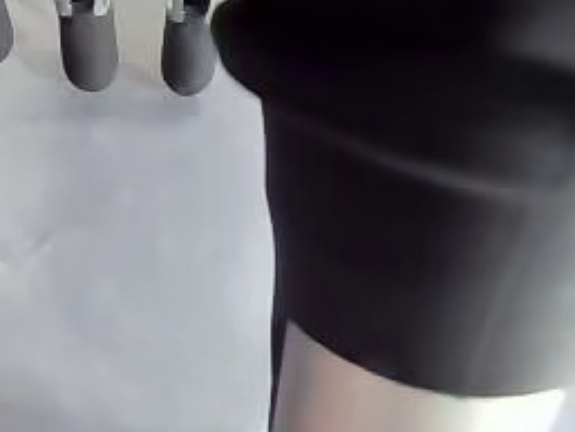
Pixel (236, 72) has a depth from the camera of 0.062 meters.
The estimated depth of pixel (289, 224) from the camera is 0.066 meters.
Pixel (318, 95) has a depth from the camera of 0.055 meters.
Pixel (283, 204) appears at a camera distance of 0.066 meters.
